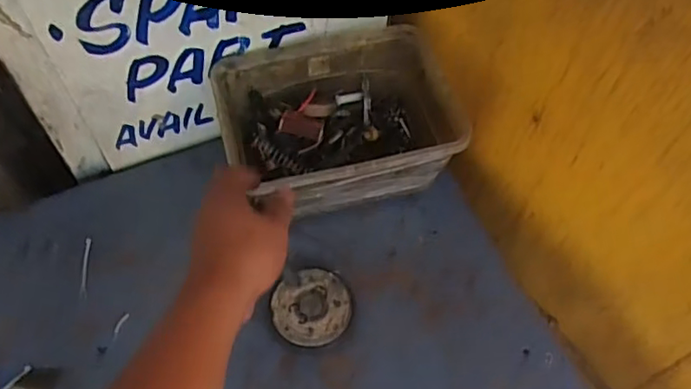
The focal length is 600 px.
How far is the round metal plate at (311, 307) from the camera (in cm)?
66.8
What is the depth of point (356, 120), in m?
0.671
